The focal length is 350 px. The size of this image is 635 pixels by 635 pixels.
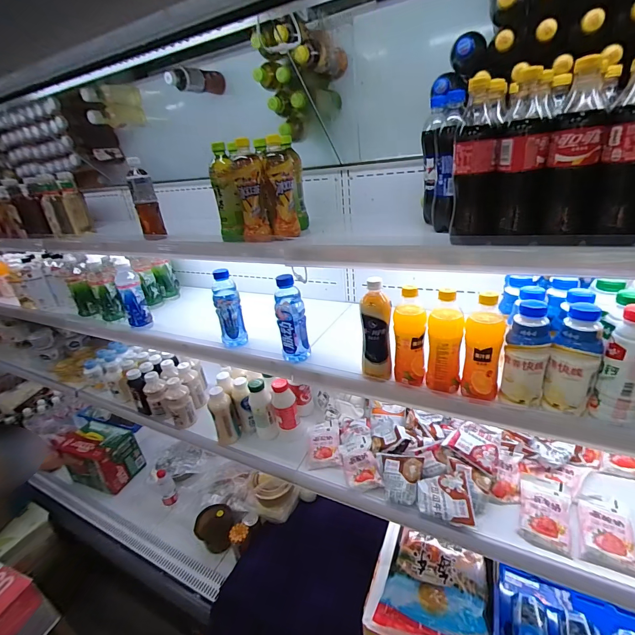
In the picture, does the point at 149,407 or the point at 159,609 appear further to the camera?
the point at 159,609

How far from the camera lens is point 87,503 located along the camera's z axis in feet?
4.38

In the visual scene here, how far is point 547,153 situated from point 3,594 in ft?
5.10

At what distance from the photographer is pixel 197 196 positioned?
1.38 m

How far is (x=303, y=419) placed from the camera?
1.02 metres

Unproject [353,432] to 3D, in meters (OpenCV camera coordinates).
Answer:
(0.096, 0.305, 0.922)

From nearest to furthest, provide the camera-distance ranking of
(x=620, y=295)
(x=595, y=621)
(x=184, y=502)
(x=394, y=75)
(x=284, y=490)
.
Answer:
1. (x=620, y=295)
2. (x=595, y=621)
3. (x=394, y=75)
4. (x=284, y=490)
5. (x=184, y=502)

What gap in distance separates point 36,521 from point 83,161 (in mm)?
1347

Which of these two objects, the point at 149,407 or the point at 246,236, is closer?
the point at 246,236

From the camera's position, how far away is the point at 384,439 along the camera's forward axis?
0.86 metres

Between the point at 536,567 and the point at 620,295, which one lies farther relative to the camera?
the point at 536,567

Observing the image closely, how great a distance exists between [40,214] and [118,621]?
147.8 cm

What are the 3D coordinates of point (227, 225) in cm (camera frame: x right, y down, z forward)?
(-20.9, -21.4, 81.2)

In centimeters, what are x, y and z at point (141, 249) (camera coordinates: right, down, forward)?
(-60.1, -23.3, 119.1)

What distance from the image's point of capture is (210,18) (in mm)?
550

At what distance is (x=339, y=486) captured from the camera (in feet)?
2.74

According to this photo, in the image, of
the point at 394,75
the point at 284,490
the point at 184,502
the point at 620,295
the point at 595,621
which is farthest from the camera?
the point at 184,502

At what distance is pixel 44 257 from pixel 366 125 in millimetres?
1284

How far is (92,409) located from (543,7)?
210.6 centimetres

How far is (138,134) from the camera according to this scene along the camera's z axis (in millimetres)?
1405

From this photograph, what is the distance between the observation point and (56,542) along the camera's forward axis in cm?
127.0

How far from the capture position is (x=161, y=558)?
1.20m

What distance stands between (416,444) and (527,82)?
709mm
